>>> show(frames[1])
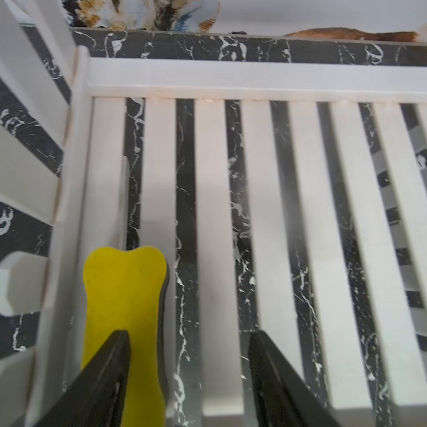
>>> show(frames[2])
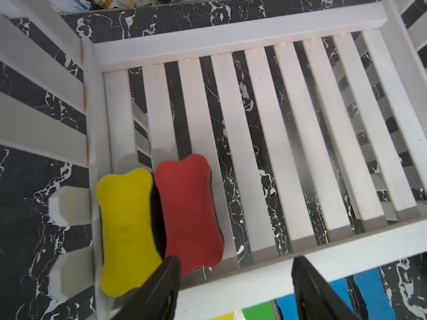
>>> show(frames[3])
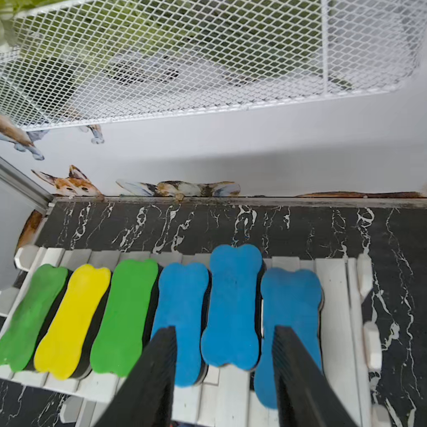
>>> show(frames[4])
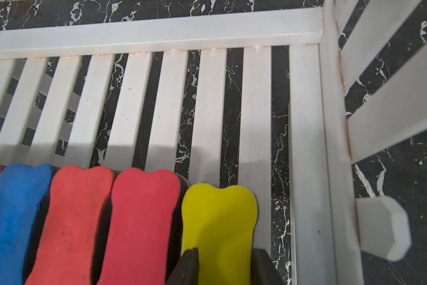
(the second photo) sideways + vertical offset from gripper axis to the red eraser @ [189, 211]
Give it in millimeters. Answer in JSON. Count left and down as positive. {"left_mm": 32, "down_mm": -6}
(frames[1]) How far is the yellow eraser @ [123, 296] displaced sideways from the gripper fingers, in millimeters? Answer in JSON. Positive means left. {"left_mm": 30}
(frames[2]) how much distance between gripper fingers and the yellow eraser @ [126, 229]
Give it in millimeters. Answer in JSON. {"value_mm": 75}
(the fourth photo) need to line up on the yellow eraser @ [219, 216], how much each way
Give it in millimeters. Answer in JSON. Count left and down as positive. {"left_mm": 4, "down_mm": -13}
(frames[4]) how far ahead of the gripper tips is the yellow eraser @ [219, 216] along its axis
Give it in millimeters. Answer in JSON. {"value_mm": 11}
